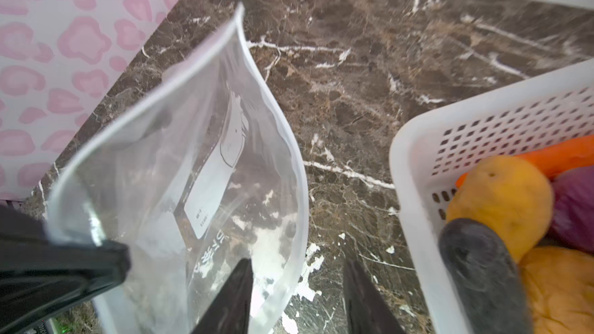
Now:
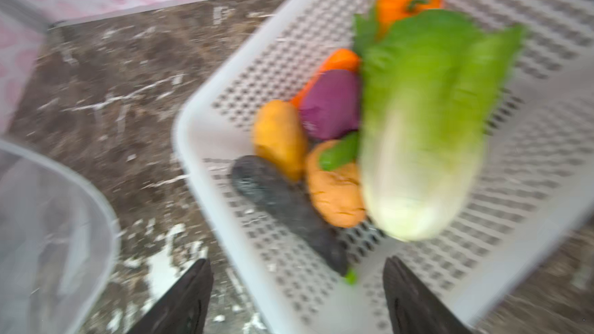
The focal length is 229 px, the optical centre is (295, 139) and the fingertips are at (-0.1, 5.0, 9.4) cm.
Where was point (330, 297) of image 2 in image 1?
out of view
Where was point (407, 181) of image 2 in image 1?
out of view
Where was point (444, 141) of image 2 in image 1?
out of view
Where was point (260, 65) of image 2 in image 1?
[515, 113]
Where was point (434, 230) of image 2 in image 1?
out of view
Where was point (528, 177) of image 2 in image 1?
out of view
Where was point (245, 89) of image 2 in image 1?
[484, 128]
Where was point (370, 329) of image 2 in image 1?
out of view
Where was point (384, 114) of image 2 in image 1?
out of view
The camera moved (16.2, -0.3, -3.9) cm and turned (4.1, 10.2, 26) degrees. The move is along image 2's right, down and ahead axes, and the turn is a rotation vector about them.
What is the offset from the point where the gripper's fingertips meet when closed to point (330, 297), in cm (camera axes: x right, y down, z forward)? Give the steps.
In image 1: out of view, so can't triangulate
Depth by eye ≈ 19.9 cm
Right of the camera ≈ 3.0 cm
Down from the camera ≈ 12.8 cm
From the fingertips = (right, down, depth) − fingertips = (3.0, 12.8, 19.9) − (-0.1, 5.0, 9.4) = (3.1, 7.8, 10.5) cm
Between the fingers? no
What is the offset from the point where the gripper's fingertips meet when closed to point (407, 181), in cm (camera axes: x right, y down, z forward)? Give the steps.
In image 1: out of view, so can't triangulate
Depth by eye ≈ 17.9 cm
Right of the camera ≈ 8.7 cm
Down from the camera ≈ 3.0 cm
From the fingertips = (right, down, depth) − fingertips = (8.7, 3.0, 17.9) − (-0.1, 5.0, 9.4) = (8.8, -2.0, 8.5) cm
Between the fingers? no
